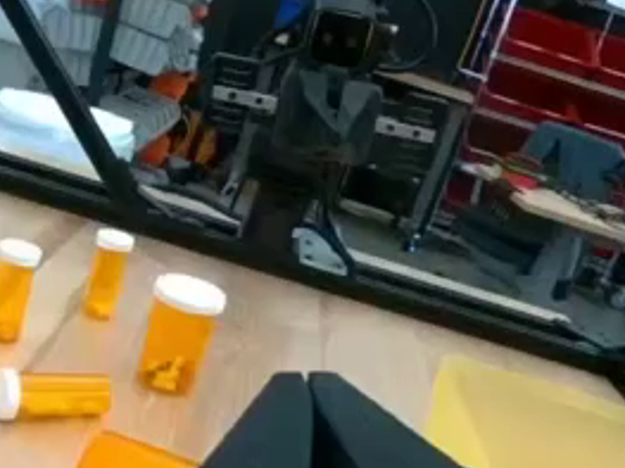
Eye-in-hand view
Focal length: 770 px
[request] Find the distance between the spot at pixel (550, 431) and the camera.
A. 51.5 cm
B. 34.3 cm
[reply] A
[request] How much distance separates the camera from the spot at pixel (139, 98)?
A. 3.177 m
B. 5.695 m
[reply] A
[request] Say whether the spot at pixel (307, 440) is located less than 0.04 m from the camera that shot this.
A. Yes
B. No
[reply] B
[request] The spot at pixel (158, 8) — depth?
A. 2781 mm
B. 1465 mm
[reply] A
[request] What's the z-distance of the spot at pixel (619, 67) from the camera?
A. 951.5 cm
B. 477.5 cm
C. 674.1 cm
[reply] B
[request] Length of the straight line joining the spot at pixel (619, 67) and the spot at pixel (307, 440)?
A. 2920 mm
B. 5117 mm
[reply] B
